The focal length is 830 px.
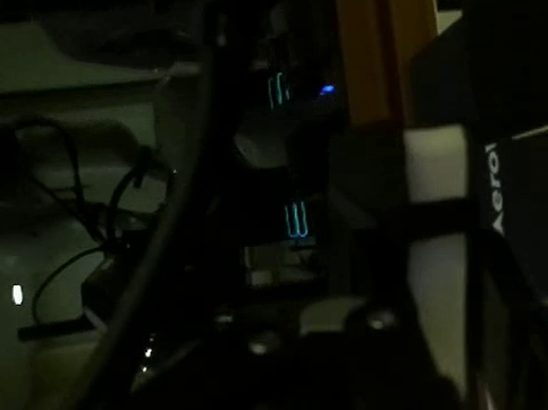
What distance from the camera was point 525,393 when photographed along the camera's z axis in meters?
0.131

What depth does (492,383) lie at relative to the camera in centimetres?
14.8

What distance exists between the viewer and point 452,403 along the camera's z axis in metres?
0.100

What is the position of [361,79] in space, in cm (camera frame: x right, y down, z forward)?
(5.4, -7.8, 51.7)

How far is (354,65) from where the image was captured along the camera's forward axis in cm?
51.9

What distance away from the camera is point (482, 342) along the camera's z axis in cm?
15.4

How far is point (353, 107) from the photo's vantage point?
519mm

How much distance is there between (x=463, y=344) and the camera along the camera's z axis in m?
0.161

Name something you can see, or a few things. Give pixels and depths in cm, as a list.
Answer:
- gripped book [439, 299]: 16.1 cm

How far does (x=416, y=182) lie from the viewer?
0.537 ft
